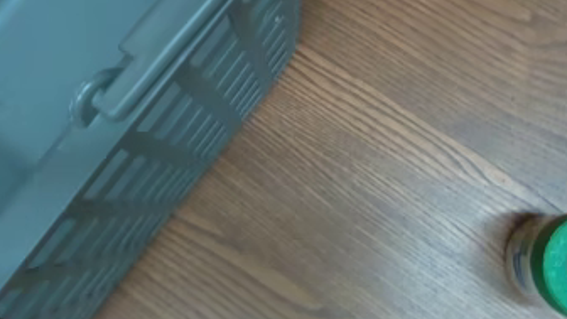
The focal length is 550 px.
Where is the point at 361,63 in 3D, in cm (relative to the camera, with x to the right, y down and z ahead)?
(6.4, -7.8, 44.2)

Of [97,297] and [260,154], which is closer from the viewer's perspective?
[97,297]

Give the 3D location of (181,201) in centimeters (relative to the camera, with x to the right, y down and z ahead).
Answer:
(-7.8, 3.2, 42.4)

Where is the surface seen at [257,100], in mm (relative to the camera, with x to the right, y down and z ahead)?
(-20, -45, 415)

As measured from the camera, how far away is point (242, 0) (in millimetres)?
242

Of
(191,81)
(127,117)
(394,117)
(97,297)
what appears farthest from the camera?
(394,117)

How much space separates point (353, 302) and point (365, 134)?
0.130 meters

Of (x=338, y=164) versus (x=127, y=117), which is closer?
(x=127, y=117)

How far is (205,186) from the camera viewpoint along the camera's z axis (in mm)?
443

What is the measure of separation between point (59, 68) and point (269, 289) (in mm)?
240

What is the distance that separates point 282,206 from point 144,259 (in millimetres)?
118

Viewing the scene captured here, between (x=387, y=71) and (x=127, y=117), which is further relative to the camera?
(x=387, y=71)

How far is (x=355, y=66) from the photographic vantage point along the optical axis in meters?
0.442

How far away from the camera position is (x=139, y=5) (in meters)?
0.437

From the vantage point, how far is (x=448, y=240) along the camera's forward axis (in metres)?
0.415

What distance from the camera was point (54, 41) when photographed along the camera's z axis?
0.438 metres

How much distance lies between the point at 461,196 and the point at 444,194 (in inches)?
0.50

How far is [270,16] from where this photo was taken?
30.0 cm

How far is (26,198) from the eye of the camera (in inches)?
7.07

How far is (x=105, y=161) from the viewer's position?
0.187m

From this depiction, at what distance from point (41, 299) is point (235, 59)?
157 mm

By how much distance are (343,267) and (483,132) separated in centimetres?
15.1

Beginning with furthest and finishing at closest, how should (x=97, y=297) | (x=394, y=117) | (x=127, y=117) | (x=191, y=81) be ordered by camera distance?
(x=394, y=117)
(x=97, y=297)
(x=191, y=81)
(x=127, y=117)
